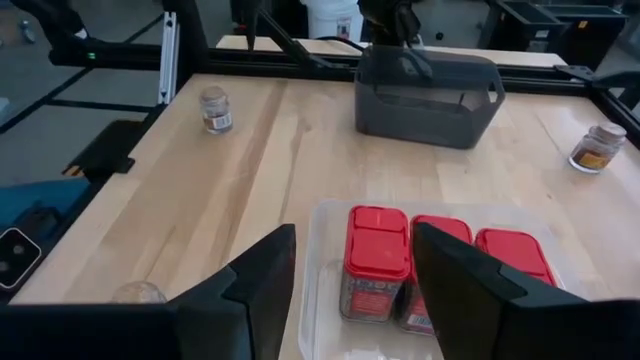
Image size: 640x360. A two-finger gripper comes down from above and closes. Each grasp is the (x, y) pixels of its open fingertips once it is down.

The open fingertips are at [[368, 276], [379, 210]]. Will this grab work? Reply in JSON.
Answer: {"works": false, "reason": "finger_hits_object"}

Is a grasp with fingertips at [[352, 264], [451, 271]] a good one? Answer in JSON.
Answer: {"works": false, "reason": "finger_hits_object"}

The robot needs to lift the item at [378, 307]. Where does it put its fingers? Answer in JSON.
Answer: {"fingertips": [[330, 253], [408, 264]]}

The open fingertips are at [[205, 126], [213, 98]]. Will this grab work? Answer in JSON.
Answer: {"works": true}

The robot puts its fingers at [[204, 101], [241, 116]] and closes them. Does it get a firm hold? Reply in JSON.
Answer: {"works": true}

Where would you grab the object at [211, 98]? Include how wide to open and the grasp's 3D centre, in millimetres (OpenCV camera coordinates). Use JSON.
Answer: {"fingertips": [[194, 116], [236, 108]], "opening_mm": 61, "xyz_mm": [-151, -99, 468]}

